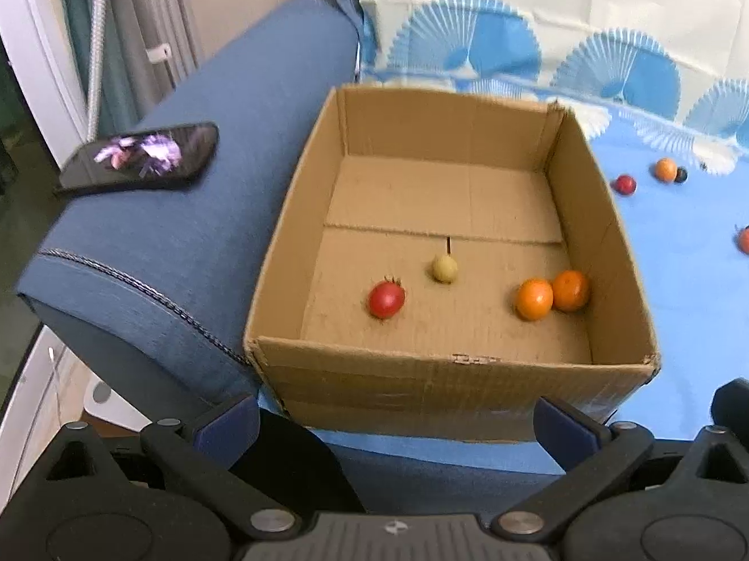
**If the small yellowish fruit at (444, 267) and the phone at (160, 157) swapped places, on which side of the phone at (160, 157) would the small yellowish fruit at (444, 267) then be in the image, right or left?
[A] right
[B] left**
[B] left

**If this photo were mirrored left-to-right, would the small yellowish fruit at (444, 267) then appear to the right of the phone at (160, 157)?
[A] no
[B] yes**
[A] no

